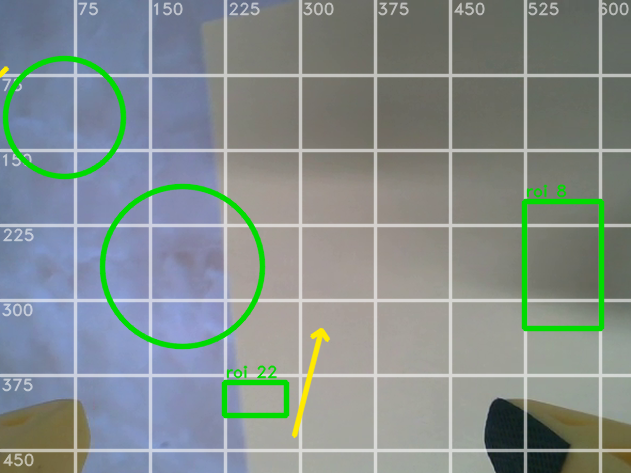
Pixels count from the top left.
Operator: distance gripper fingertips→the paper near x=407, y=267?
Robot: Estimated at 65 millimeters.
